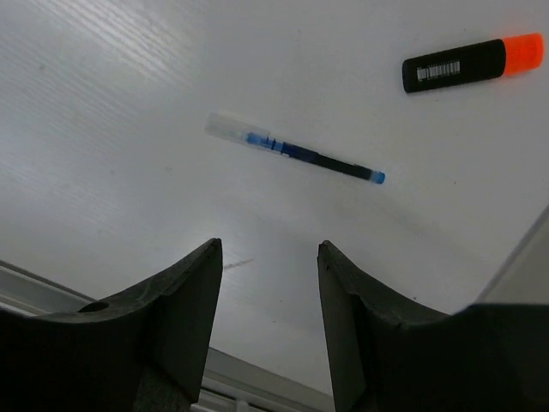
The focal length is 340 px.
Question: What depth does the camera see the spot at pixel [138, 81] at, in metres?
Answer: 0.222

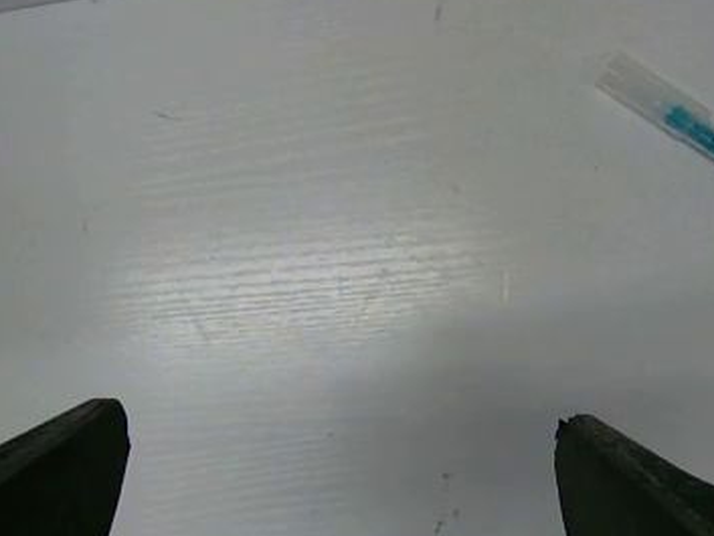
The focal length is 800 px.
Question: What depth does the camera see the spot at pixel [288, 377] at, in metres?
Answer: 0.317

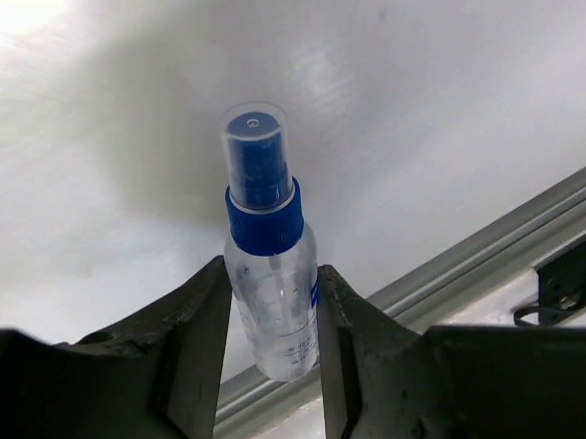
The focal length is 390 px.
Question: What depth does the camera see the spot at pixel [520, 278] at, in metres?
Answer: 0.256

